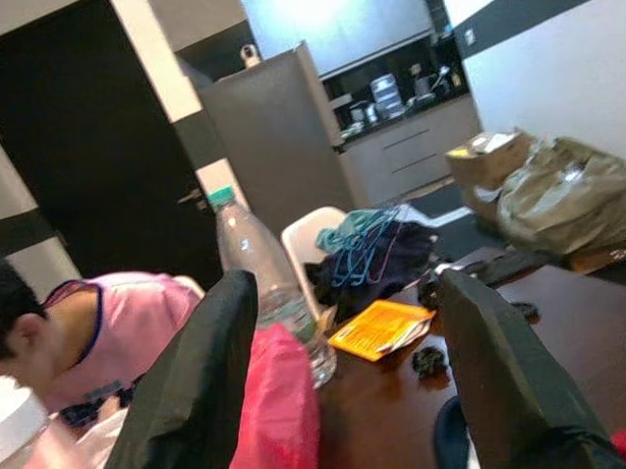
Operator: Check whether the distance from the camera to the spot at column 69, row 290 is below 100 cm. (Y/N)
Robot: Y.
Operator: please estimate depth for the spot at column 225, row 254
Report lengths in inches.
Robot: About 20.4 in from the camera.
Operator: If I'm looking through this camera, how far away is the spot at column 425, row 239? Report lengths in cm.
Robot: About 116.6 cm.
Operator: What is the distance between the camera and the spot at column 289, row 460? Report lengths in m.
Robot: Roughly 0.318 m from the viewpoint.
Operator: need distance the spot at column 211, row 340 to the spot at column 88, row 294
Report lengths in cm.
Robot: I get 79.5 cm.
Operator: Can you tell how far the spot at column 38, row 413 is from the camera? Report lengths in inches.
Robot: The depth is 12.6 in.
